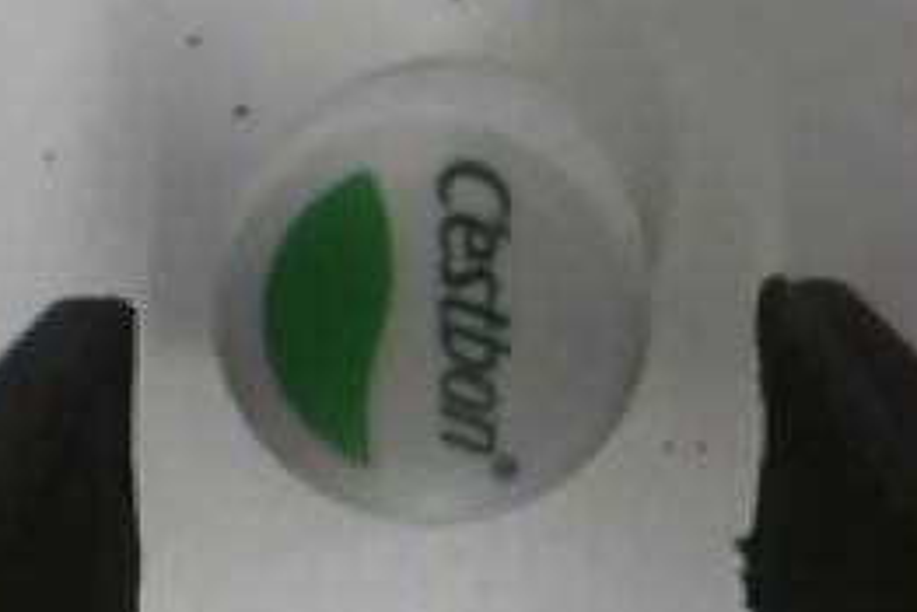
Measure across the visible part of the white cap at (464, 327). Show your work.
Actual size ~ 2.9 cm
Edges: (284, 147), (593, 456)
Size in pixels = sqrt((593 - 284)**2 + (456 - 147)**2) = 437 px
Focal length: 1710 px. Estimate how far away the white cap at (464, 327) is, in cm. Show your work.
Depth = focal length * actual size / size in pixels = 1710 * 2.9 / 437 = 11.3 cm
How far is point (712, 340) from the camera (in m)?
0.133
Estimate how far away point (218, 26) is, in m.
0.132
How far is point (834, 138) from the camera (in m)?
0.129
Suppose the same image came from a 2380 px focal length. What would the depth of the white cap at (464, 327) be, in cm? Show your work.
Depth = focal length * actual size / size in pixels = 2380 * 2.9 / 437 = 15.8 cm
